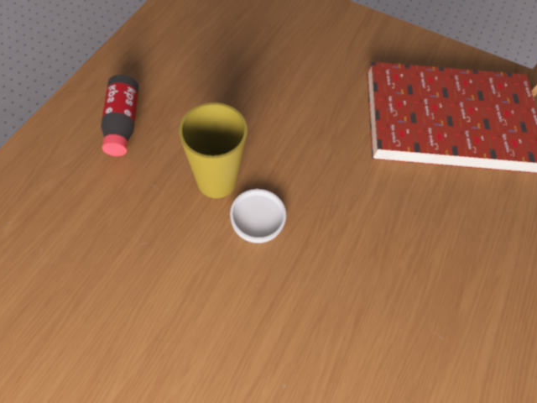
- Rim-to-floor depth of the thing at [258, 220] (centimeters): 0.9
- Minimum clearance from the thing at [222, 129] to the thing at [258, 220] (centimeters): 1.4
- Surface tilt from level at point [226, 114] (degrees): 84
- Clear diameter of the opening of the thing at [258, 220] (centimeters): 6.4
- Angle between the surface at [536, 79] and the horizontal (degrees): 90
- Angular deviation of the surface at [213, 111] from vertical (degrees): 6
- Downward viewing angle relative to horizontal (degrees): 63
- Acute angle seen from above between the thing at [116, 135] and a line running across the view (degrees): 87
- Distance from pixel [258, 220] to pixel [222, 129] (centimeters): 12.1
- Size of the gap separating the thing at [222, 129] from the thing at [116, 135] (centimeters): 9.5
